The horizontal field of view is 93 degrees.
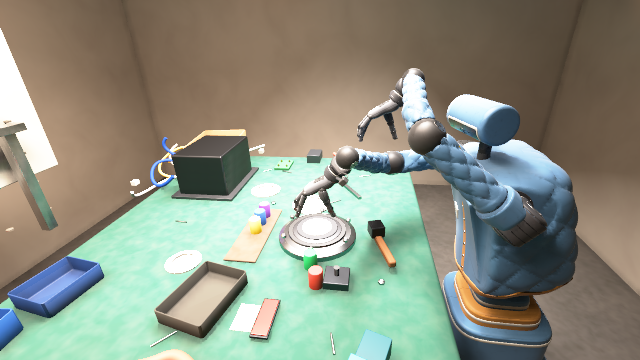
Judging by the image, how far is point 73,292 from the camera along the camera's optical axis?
3.061 ft

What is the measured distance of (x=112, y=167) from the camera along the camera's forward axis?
2.90m

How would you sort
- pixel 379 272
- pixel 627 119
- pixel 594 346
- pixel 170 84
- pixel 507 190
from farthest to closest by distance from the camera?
pixel 170 84 > pixel 627 119 > pixel 594 346 > pixel 379 272 > pixel 507 190

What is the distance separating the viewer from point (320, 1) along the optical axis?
2.67 metres

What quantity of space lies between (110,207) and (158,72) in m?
1.43

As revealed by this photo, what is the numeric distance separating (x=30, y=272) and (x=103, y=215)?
2.372 ft

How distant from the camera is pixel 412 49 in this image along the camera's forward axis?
2.72 meters

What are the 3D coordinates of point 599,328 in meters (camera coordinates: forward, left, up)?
(1.626, -1.484, -0.788)

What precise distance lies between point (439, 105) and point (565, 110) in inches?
38.96

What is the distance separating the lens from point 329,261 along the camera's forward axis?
1067 mm

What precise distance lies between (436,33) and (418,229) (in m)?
2.12

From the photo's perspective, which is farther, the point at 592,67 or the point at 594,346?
the point at 592,67

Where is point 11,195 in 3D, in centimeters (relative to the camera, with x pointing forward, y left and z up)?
(208.1, 209.6, -10.5)

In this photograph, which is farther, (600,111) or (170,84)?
(170,84)

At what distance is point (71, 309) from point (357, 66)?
2.65m

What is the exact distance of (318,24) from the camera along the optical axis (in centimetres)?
275.1

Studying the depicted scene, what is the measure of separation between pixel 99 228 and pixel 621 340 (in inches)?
143.79

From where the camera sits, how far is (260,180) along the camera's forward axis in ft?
5.57

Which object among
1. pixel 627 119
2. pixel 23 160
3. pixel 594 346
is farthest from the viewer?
pixel 627 119

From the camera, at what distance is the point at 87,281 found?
3.189ft

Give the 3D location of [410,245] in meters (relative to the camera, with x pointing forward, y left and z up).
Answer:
(1.133, -0.335, -0.242)

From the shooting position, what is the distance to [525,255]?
2.906ft

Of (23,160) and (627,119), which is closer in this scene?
(23,160)
